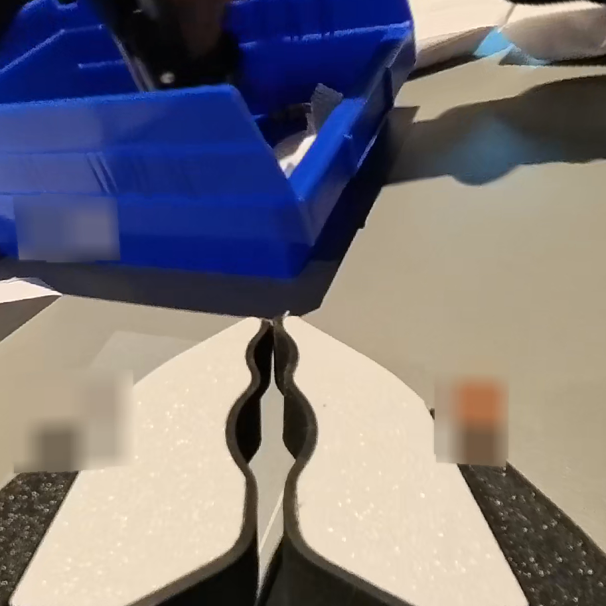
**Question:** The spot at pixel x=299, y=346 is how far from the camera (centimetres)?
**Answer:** 11.2 cm.

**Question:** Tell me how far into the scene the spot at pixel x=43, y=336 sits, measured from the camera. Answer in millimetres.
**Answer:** 289 mm.

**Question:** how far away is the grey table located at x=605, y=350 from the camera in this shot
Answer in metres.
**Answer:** 0.211 m.

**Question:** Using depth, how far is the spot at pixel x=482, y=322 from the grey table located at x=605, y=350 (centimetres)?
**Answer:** 4.7 cm.

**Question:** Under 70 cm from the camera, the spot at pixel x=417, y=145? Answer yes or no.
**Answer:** Yes.

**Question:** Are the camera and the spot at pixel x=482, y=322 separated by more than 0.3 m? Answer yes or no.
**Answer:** No.

